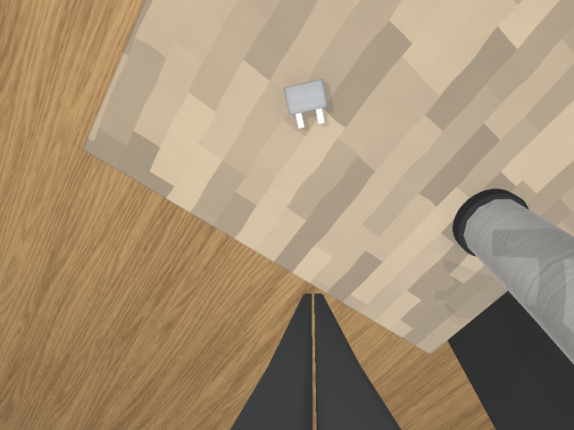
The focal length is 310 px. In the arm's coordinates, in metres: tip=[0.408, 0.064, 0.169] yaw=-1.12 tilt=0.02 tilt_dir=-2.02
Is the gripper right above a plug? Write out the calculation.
Plug: pixel (306, 100)
Spot straight below the gripper: (307, 156)
Gap right in the image ≈ -0.001 m
Gap up in the image ≈ 0.060 m
Image right, in the arm's axes = (cos(yaw), sin(yaw)) = (cos(-1.12), sin(-1.12)) = (0.436, -0.900)
Image up, in the arm's axes = (-sin(yaw), cos(yaw)) = (0.900, 0.436)
Move = gap right × image right + gap up × image up = -0.001 × (0.436, -0.900) + 0.060 × (0.900, 0.436) = (0.054, 0.027) m
Goal = tip + move = (0.408, 0.064) + (0.054, 0.027) = (0.462, 0.091) m
Length of the move = √(0.054² + 0.027²) = 0.060 m
Lined up (within 0.02 m)? 0.060 ≥ 0.02, so no
